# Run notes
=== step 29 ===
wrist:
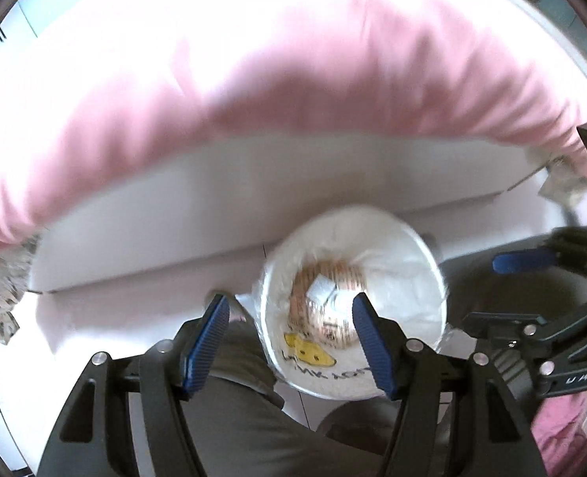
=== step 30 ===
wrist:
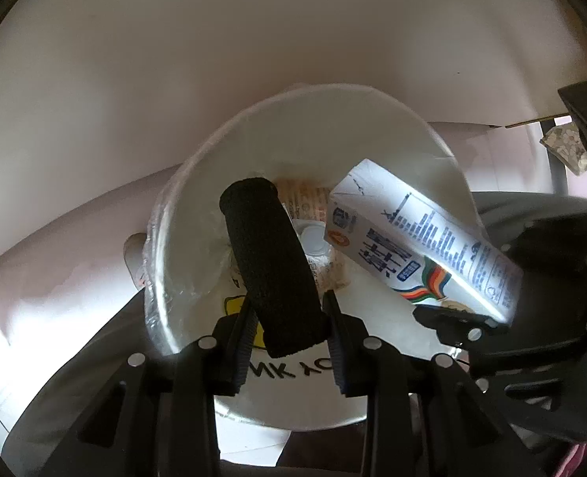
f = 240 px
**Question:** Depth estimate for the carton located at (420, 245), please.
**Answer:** 104 mm

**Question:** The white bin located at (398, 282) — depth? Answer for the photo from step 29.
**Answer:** 379 mm

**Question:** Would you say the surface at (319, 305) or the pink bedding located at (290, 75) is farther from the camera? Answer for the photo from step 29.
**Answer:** the surface at (319, 305)

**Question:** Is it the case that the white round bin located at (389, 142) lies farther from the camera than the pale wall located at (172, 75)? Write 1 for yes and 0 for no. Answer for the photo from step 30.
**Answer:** 0

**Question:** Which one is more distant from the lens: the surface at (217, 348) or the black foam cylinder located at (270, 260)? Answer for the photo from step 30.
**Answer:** the black foam cylinder located at (270, 260)

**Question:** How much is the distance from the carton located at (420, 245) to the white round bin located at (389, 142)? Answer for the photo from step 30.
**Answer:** 102 mm

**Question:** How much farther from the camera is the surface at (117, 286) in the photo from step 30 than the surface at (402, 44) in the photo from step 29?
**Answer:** 287 mm

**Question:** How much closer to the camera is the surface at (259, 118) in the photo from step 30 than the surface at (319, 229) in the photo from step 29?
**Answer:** 195 mm

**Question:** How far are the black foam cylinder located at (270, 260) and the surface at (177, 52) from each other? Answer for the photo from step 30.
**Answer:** 368 mm

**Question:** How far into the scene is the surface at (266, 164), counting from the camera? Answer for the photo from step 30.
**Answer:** 216 mm

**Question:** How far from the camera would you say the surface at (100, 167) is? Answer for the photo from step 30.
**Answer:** 283 mm

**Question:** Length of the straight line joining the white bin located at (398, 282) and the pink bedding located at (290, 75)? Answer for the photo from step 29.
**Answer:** 380 mm

